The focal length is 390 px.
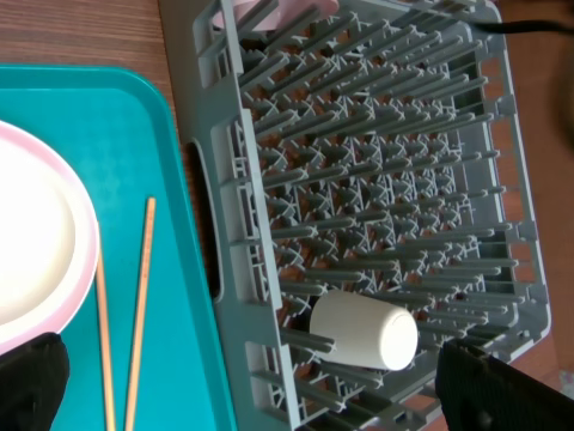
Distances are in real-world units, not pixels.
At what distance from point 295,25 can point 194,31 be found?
0.370 feet

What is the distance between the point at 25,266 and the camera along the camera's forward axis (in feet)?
0.914

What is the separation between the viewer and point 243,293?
339 mm

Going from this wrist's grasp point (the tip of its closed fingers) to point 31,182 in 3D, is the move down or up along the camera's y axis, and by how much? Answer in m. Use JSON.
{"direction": "up", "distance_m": 0.060}

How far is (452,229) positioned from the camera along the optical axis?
619 mm

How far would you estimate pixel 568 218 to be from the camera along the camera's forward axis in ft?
2.614

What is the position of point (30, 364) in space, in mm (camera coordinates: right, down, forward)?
(-54, 31, 76)

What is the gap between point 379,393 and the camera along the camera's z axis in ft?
1.511

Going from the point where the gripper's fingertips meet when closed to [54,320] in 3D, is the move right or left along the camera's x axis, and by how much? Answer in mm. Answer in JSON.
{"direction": "left", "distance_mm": 168}

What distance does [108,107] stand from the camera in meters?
0.334

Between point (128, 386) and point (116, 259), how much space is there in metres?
0.109

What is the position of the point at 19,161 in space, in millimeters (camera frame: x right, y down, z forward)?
(-204, -42, 279)

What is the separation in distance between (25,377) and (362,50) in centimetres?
54.2

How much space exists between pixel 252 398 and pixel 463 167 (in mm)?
504

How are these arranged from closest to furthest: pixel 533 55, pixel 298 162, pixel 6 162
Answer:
pixel 6 162 < pixel 298 162 < pixel 533 55

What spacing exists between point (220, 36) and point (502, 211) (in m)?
0.519

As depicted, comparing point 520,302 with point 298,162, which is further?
point 520,302

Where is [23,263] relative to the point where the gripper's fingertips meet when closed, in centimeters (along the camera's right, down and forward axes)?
(-19.1, 0.3, 18.3)

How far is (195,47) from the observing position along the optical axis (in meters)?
0.338

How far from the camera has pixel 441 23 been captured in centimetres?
59.9

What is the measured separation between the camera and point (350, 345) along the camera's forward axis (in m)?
0.375

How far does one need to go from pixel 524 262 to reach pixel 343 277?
1.088 feet

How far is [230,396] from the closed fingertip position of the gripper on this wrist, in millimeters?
308

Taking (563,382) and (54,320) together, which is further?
(563,382)

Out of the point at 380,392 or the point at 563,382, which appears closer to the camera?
the point at 380,392

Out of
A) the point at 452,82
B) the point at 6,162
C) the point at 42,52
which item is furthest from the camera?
the point at 452,82

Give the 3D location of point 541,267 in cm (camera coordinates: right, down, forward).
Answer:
(37.1, 7.6, 60.0)
